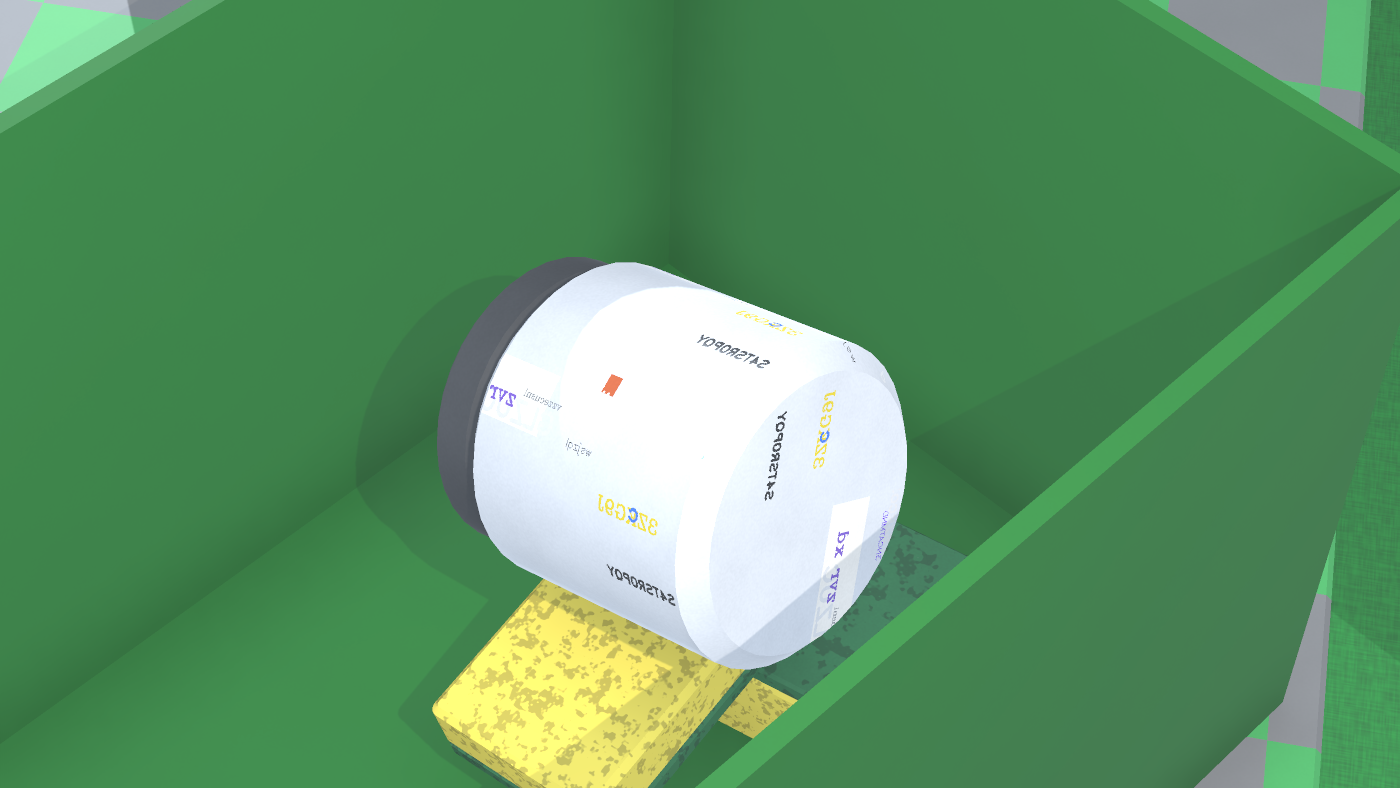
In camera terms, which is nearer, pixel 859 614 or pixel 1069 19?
pixel 1069 19

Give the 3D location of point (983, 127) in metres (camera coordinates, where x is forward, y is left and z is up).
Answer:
(0.796, -0.079, 0.075)

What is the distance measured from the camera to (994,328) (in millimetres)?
845

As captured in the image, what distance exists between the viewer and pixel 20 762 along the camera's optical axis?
2.710 ft

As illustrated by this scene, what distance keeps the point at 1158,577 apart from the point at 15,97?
0.499m

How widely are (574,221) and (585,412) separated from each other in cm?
19.0

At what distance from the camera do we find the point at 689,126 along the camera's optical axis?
0.906 meters

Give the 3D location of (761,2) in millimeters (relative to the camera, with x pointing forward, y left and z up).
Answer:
(841, -18, 116)

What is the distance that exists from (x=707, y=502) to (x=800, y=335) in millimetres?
53

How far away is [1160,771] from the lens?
79.6 centimetres

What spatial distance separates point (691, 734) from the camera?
0.787 meters

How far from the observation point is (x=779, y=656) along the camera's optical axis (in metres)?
0.741

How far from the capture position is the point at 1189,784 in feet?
2.714

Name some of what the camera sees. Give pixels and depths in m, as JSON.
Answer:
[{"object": "jar", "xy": [675, 455], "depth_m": 0.703}]

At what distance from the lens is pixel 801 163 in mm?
872

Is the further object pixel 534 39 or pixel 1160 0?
pixel 1160 0

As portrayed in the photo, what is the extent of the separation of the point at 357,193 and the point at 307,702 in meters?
0.153

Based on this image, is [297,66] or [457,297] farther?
[457,297]
